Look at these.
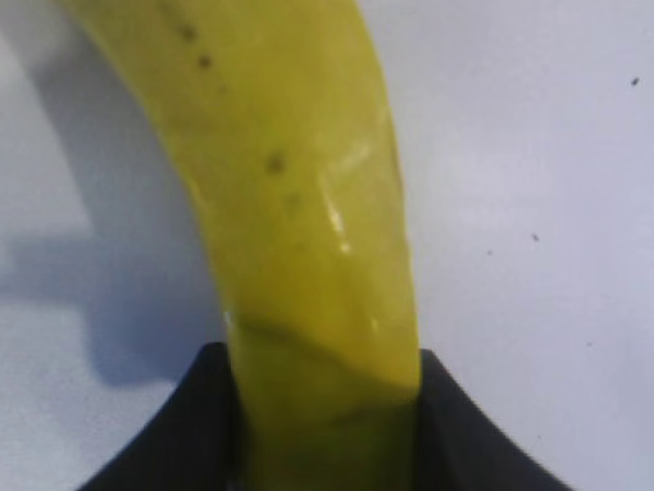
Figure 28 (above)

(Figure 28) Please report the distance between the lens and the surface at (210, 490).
approximately 7 centimeters

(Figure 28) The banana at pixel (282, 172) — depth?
approximately 8 centimeters

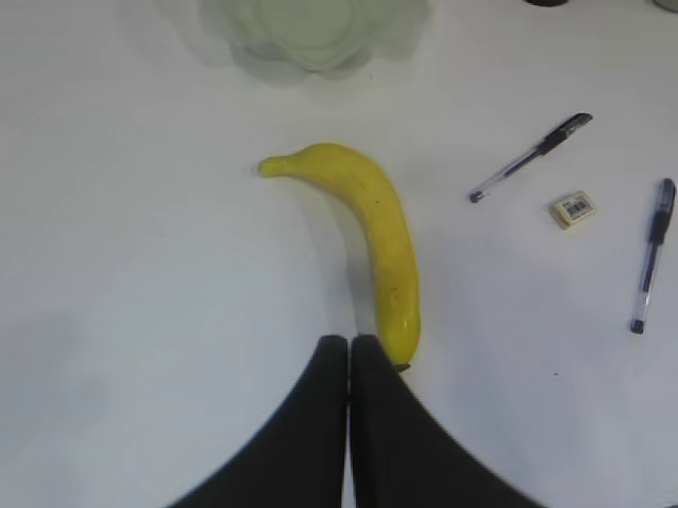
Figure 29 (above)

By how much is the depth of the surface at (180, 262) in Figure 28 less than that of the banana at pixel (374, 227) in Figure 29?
27 centimeters

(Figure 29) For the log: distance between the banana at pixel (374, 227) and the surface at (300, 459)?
approximately 32 centimeters

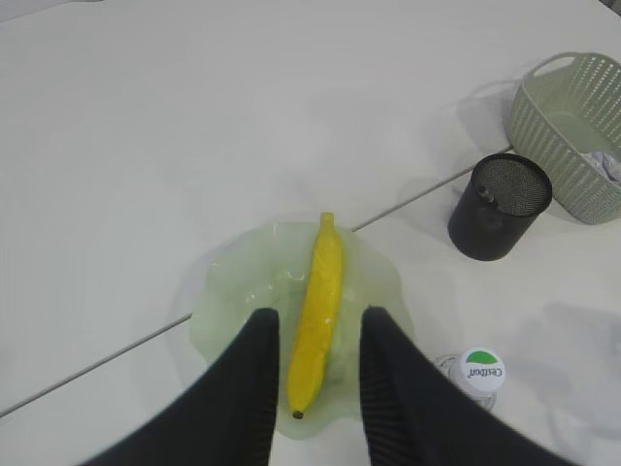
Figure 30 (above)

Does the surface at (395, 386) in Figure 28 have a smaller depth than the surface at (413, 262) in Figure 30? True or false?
true

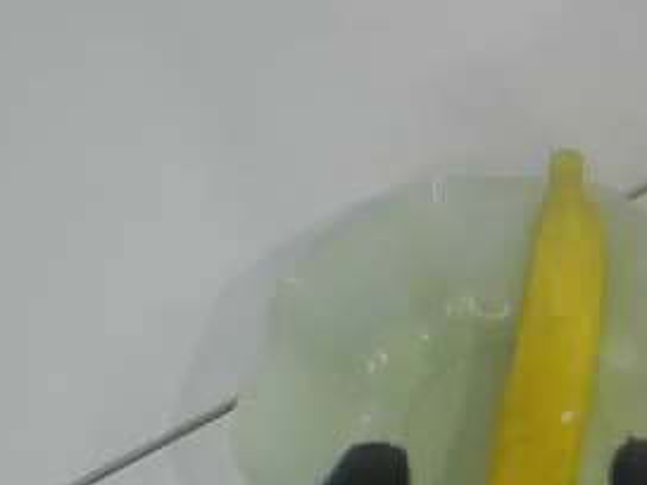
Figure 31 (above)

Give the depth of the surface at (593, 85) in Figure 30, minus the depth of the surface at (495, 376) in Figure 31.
13 centimeters

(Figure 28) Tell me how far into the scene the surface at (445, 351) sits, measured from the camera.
approximately 14 centimeters

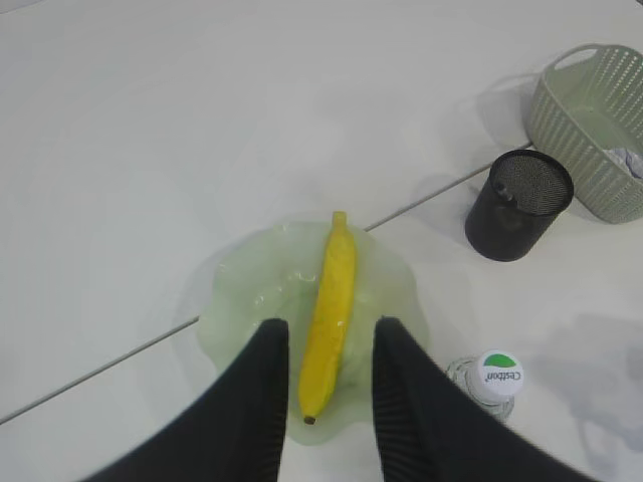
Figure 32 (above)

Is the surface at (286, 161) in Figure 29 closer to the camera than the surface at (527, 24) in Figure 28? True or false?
false

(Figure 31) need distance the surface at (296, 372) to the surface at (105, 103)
approximately 21 centimeters

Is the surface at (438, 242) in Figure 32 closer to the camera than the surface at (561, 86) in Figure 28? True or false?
false

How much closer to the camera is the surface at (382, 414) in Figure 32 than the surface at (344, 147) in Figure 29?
31 centimeters

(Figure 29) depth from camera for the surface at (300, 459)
approximately 7 centimeters

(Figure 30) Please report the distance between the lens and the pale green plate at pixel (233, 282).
approximately 52 centimeters

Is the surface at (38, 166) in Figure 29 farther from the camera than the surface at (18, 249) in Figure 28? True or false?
true

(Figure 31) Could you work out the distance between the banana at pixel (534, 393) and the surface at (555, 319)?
approximately 3 centimeters

